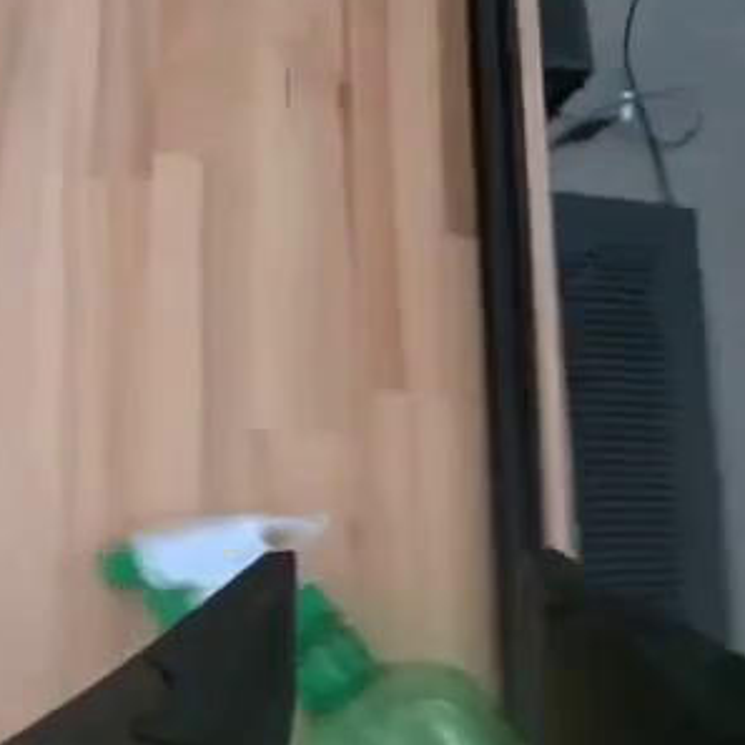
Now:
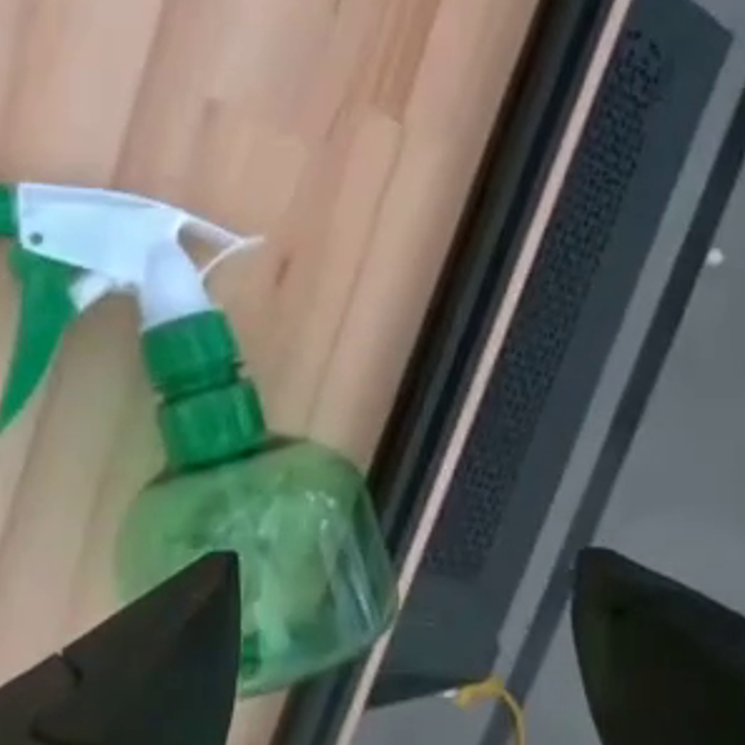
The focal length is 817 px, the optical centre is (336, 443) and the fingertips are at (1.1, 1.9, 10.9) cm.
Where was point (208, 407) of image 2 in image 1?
[320, 658]
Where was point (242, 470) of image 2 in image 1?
[363, 699]
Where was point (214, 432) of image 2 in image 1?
[332, 676]
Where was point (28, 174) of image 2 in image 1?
[141, 530]
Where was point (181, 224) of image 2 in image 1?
[260, 528]
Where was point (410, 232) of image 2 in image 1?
[447, 467]
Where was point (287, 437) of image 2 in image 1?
[392, 664]
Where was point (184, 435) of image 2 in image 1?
[309, 686]
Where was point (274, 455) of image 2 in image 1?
[385, 680]
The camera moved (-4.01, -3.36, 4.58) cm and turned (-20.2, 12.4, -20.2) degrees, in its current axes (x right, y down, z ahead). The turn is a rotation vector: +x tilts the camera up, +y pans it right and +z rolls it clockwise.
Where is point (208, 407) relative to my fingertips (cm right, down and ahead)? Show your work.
Same point in image 1: (320, 658)
Lens distortion: small
With the camera's turn undone = (320, 658) rotated by (20.2, -12.4, 20.2) degrees = (120, 321)
Disparity in x = 120 − 208 = -88 px
Pixels from centre = 120 − 336 = -216 px
Depth = (focal length × move right − pixels from centre × move ahead) / disparity = (817 × (-4.01) − (-216) × 4.58) / (-88) = (-3276.17 − (-989.28)) / (-88) = -2286.89 / (-88) = 26.0 cm
Right of the camera = (x − centre x) × depth / focal length = (208 − 336) × 26.0 / 817 = -4.1 cm
Down from the camera = (y − centre y) × depth / focal length = (407 − 443) × 26.0 / 817 = -1.1 cm
From the fingertips = (right, down, depth) − fingertips = (-4.1, -1.1, 26.0) − (1.1, 1.9, 10.9) = (-5.2, -3.0, 15.1) cm
Between the fingers? no
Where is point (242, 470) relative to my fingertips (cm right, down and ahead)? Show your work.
Same point in image 1: (363, 699)
Lens distortion: small
With the camera's turn undone = (363, 699) rotated by (20.2, -12.4, 20.2) degrees = (150, 373)
Disparity in y = 373 − 470 = -97 px
Pixels from centre = 373 − 443 = -70 px
Depth = (focal length × move down − pixels from centre × move ahead) / disparity = (817 × (-3.36) − (-70) × 4.58) / (-97) = (-2745.12 − (-320.6)) / (-97) = -2424.52 / (-97) = 25.0 cm
Right of the camera = (x − centre x) × depth / focal length = (242 − 336) × 25.0 / 817 = -2.9 cm
Down from the camera = (y − centre y) × depth / focal length = (470 − 443) × 25.0 / 817 = 0.8 cm
From the fingertips = (right, down, depth) − fingertips = (-2.9, 0.8, 25.0) − (1.1, 1.9, 10.9) = (-4.0, -1.1, 14.1) cm
Between the fingers? no
